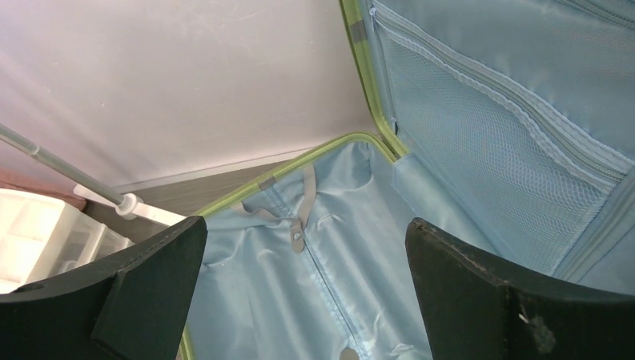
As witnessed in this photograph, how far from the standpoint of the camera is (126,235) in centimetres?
75.3

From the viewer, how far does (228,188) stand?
77.6cm

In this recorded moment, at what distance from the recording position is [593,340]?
0.176ft

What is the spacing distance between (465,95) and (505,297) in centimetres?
29.0

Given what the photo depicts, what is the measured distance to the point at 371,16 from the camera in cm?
40.8

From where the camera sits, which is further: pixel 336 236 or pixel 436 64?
pixel 336 236

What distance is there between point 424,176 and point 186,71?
1.466ft

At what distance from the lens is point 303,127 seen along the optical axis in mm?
744

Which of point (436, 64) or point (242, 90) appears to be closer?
point (436, 64)

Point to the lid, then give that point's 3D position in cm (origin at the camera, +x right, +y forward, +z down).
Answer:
[527, 89], at (14.8, 24.7, -6.4)

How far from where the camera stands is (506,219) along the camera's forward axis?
14.40 inches

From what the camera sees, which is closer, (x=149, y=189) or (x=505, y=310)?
(x=505, y=310)

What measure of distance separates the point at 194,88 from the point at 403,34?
16.55 inches

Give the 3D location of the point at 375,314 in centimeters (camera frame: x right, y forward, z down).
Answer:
(9.2, 54.7, 21.2)

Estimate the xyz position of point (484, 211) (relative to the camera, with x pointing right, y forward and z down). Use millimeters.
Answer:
(195, 406, 36)

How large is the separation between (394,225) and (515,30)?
1.439 ft

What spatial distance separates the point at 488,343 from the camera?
0.082 metres

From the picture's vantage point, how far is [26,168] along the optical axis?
2.462 feet
